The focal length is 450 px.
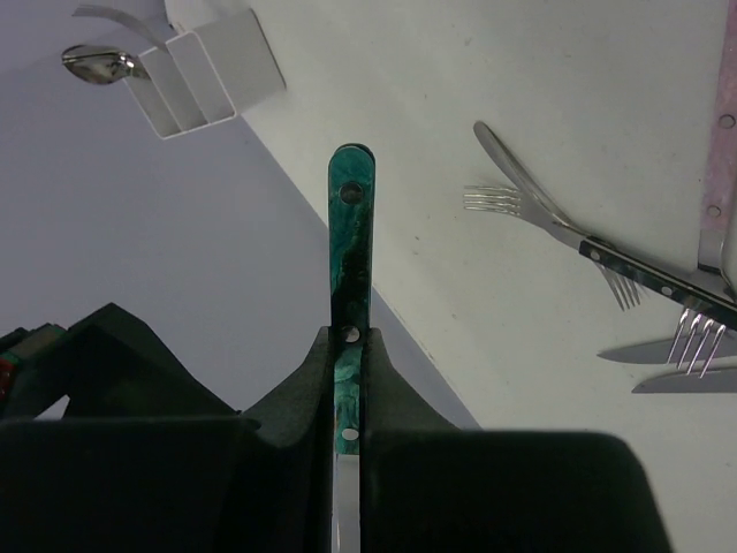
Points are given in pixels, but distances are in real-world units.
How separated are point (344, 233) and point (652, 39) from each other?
190 mm

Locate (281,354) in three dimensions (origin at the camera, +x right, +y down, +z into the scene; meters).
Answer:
(-0.140, 0.110, 0.665)

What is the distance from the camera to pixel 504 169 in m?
0.329

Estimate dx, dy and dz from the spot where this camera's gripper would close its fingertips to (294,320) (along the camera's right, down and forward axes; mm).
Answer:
(-116, 37, 534)

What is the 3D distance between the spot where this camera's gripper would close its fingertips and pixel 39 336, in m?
0.139

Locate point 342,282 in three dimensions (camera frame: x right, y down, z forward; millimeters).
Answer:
(-10, 1, 128)

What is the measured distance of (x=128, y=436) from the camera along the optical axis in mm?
34

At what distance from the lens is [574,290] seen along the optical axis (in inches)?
13.71

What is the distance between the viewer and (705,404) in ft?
1.023

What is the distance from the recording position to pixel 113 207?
657mm

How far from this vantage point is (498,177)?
13.42 inches

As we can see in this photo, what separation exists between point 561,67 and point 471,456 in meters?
0.273

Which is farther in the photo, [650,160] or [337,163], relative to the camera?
[650,160]

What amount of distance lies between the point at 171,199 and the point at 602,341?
616 mm

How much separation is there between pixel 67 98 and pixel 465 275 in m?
0.667

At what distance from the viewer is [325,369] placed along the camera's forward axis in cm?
10.3

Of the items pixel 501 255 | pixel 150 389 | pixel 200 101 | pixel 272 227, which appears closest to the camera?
pixel 150 389

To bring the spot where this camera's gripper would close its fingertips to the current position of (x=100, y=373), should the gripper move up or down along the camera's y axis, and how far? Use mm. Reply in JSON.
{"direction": "down", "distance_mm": 20}

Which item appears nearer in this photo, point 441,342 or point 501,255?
point 501,255

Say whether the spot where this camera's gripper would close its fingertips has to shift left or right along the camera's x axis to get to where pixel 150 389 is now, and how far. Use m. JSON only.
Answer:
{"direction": "left", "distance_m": 0.097}

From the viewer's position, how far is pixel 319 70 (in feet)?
1.475

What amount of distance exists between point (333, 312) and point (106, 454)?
10.0cm

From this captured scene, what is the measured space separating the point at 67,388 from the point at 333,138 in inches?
14.90

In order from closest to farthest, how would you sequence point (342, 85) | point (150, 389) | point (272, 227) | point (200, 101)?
point (150, 389), point (342, 85), point (200, 101), point (272, 227)

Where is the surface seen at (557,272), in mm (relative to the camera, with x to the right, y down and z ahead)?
(143, -6, 351)

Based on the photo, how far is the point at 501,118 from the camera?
305 millimetres

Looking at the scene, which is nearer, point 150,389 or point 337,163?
point 337,163
